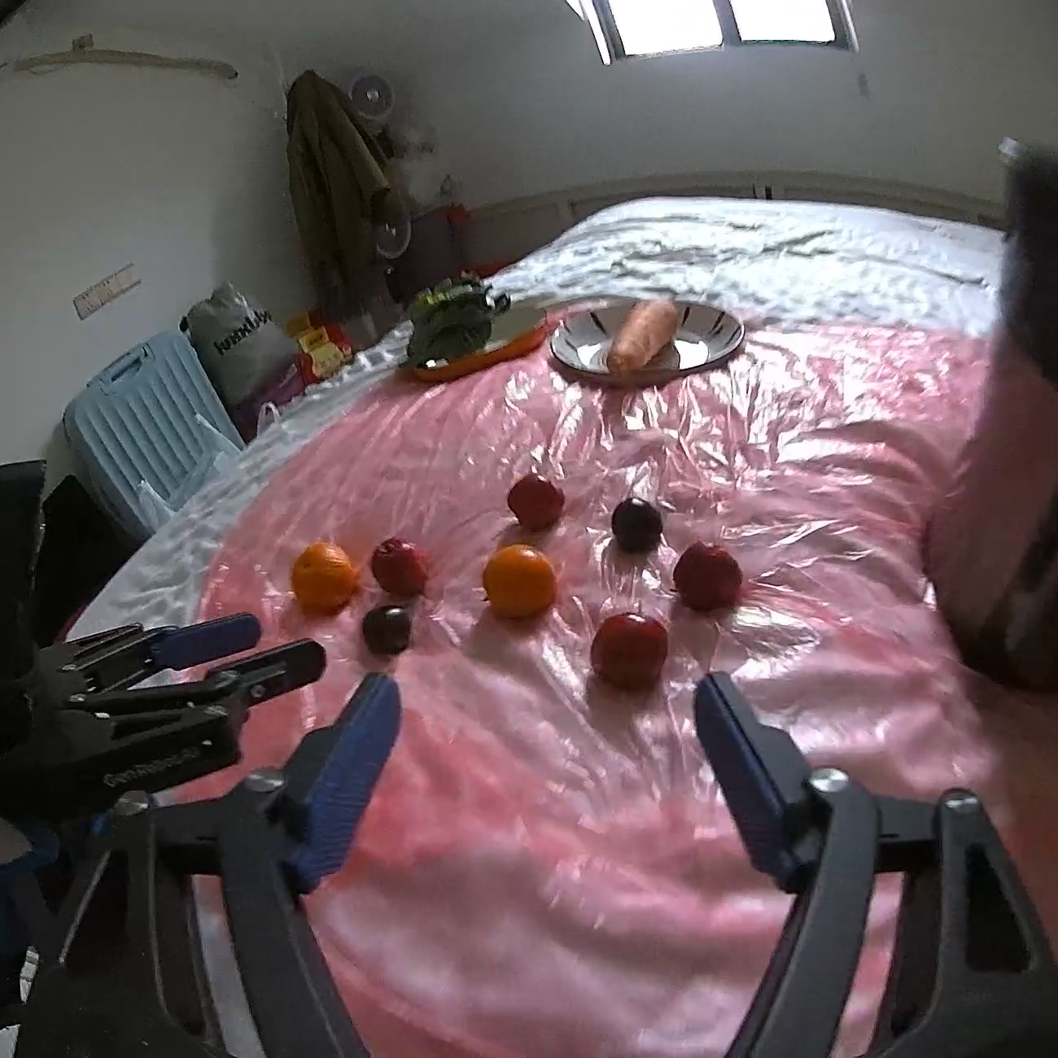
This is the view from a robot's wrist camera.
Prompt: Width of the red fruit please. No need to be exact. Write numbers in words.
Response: Thirty-three millimetres.

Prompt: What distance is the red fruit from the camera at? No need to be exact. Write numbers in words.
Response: Two hundred five millimetres.

